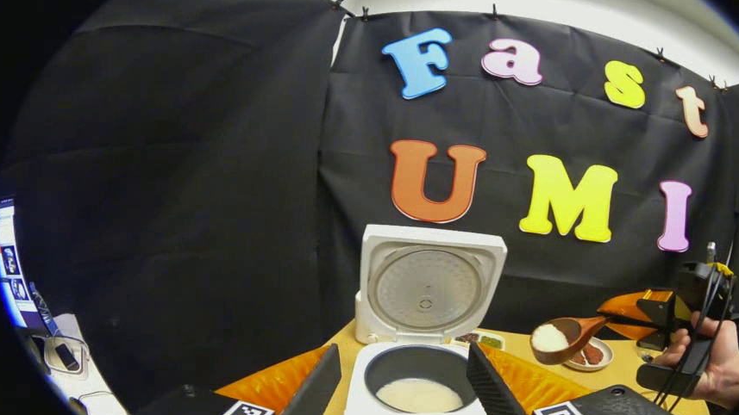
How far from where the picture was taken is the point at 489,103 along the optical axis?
2.582ft

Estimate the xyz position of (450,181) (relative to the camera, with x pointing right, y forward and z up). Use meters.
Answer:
(0.254, 0.843, 0.098)

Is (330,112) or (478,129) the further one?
(330,112)

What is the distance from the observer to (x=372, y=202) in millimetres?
909

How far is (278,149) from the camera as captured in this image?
2.624ft

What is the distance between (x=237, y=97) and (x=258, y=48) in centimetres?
19.9

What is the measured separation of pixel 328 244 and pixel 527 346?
29.41 inches

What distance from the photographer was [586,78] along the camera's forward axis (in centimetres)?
62.6

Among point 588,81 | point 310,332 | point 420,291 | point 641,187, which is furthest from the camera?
point 310,332

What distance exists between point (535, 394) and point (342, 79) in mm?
1064

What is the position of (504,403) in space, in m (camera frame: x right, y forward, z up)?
(0.048, 0.070, -0.085)

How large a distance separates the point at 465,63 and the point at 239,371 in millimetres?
1404

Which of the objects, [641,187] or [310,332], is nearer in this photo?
[641,187]

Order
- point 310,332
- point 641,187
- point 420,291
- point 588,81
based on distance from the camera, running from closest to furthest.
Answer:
point 420,291, point 641,187, point 588,81, point 310,332

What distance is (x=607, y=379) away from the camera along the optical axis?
0.342 metres

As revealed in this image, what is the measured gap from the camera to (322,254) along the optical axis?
3.169 feet

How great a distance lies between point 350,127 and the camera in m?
0.918

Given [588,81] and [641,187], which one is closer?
[641,187]

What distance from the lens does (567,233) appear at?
0.699 meters

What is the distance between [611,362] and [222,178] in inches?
47.92

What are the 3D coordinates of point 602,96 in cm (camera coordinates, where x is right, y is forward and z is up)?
(75.2, 60.9, 46.8)

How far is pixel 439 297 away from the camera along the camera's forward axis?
42.4 centimetres

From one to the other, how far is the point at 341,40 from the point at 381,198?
2.431ft
